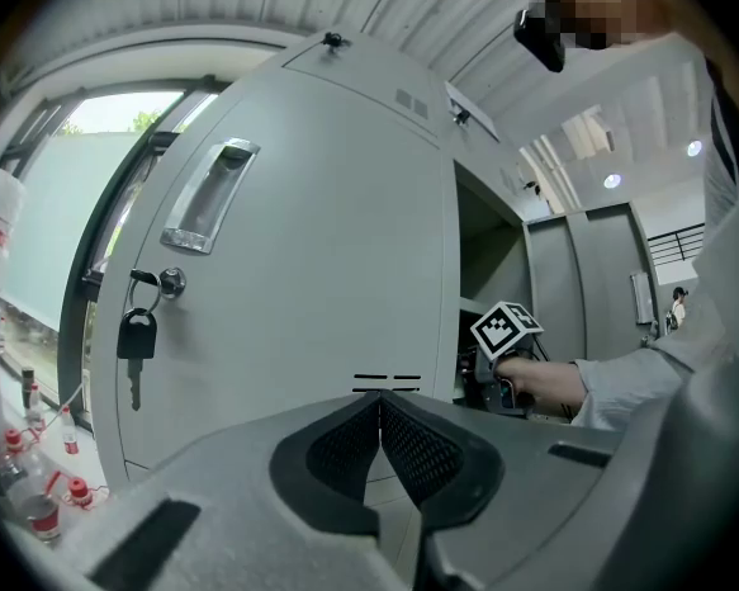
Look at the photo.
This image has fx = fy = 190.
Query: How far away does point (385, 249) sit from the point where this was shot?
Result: around 6.7 in
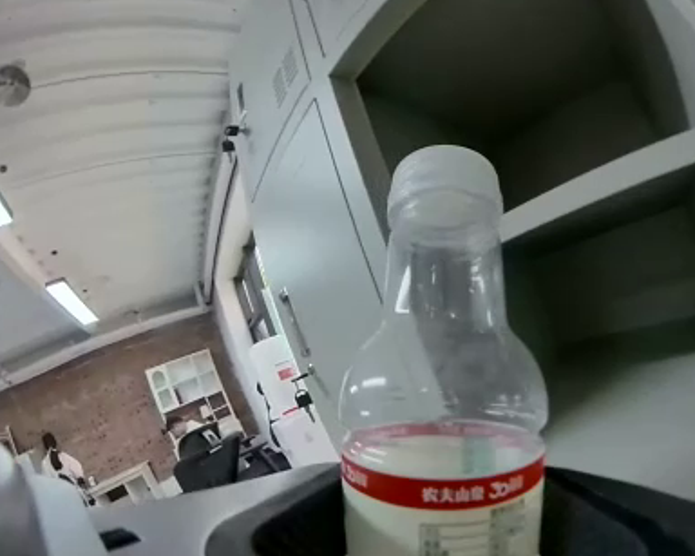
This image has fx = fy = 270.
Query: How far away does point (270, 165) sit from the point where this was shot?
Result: around 16.5 in
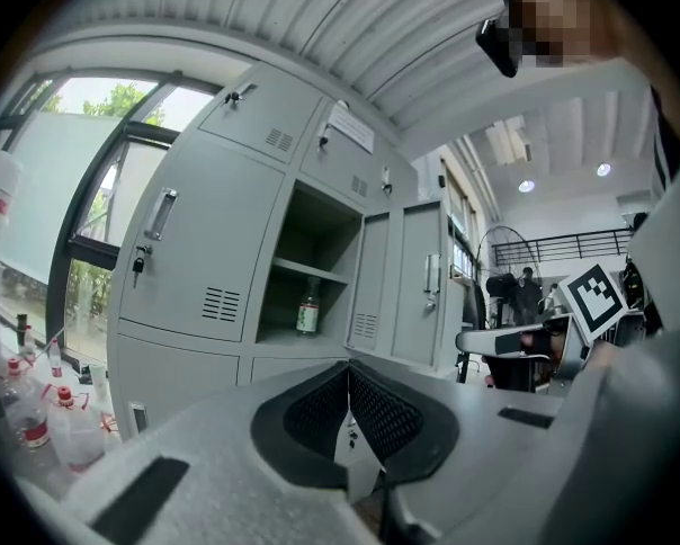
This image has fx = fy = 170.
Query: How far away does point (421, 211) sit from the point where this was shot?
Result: around 16.8 in
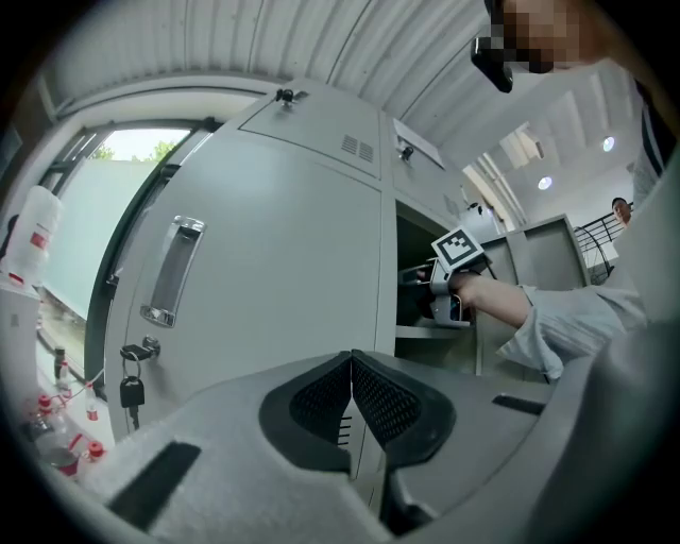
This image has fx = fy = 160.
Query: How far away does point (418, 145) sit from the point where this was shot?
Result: around 16.1 in
